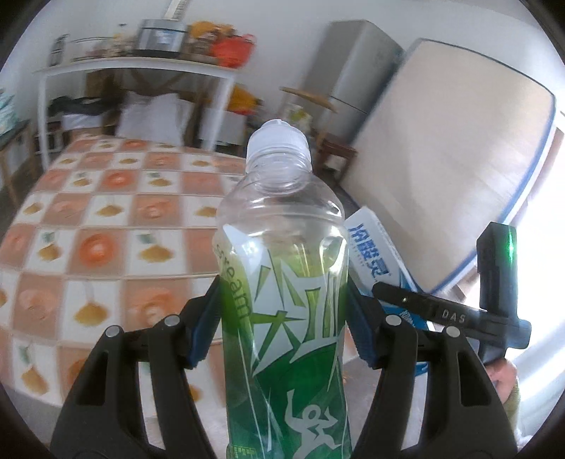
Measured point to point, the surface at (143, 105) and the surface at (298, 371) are 159 centimeters apart.
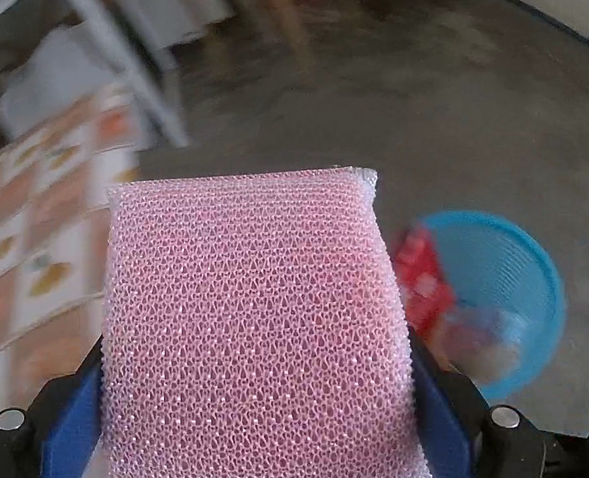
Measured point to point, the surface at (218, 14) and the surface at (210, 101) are 63 centimeters apart.
